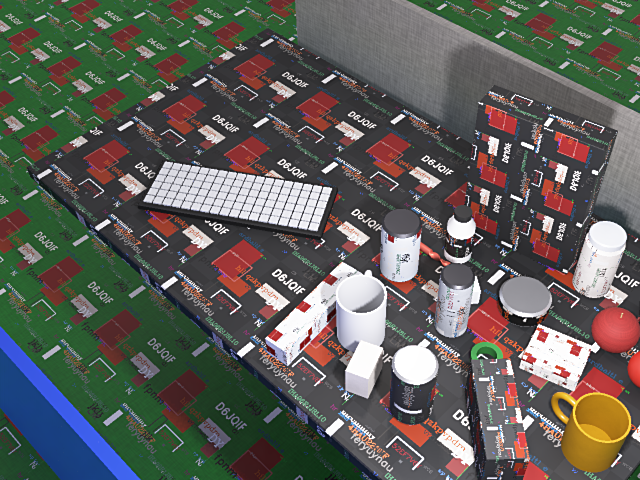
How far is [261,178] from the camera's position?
1564 millimetres

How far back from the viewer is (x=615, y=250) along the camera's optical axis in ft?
4.188

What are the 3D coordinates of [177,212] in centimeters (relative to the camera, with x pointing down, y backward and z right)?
(-5.1, -151.9, -26.6)

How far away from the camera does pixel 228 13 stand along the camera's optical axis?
3078 mm

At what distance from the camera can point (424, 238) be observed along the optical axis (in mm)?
1471

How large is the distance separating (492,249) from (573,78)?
4.985 ft

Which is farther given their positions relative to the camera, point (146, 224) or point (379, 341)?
point (146, 224)

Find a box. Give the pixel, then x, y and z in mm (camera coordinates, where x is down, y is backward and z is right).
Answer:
(535,176), at (-102, -1301, 345)

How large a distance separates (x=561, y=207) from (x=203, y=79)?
871 millimetres

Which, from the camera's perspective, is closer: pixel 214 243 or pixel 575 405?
pixel 575 405

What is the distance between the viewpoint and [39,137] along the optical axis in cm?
263.3

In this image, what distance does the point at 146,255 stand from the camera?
146.5 centimetres

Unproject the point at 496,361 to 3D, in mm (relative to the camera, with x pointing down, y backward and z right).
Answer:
(177, -1185, 257)

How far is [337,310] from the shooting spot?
127.0cm

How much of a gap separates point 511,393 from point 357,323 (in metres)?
0.252

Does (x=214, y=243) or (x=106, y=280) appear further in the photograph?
(x=106, y=280)

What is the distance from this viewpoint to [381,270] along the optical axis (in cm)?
141.2

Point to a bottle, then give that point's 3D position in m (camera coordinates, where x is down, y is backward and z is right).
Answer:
(460, 235), at (-0.008, -1.375, 0.238)

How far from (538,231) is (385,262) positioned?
0.264m
